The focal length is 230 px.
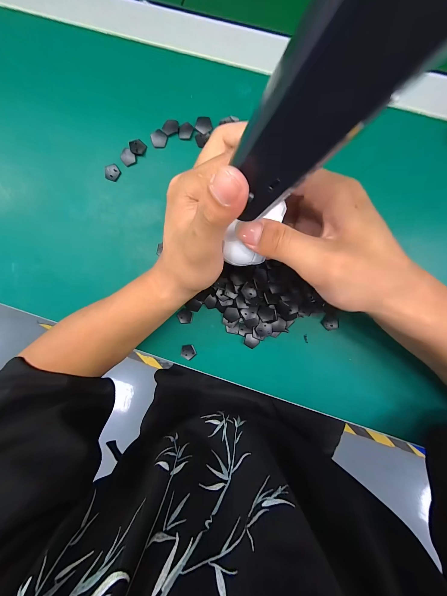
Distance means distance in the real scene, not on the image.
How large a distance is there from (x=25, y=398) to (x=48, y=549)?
4.62 inches

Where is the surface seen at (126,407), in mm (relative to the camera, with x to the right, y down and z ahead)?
(-448, 505, 1045)

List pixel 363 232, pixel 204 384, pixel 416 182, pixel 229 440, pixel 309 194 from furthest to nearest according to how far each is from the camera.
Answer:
pixel 204 384
pixel 416 182
pixel 229 440
pixel 309 194
pixel 363 232

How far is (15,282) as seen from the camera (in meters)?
0.291

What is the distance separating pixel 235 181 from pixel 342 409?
29.0 cm

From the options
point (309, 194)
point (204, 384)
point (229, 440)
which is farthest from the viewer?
point (204, 384)

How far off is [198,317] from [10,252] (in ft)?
0.845

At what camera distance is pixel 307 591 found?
4.99 inches

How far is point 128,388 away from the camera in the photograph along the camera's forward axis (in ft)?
3.449

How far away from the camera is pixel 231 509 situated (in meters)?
0.187

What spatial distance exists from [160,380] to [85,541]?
0.323 meters

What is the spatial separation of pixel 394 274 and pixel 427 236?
0.942ft

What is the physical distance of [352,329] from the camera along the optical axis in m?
0.265

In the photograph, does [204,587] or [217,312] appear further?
[217,312]

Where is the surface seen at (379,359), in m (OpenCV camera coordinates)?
(0.181, 0.071, 0.264)

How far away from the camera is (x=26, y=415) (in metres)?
0.196

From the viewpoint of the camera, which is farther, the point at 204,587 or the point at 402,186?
the point at 402,186

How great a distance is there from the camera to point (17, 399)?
0.659 ft

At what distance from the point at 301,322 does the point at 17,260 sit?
37.0cm

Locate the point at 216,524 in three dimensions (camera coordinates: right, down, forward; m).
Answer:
(-0.005, 0.175, 0.175)

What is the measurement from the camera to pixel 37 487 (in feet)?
0.510

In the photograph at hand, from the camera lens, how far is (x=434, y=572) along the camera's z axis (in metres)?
0.154
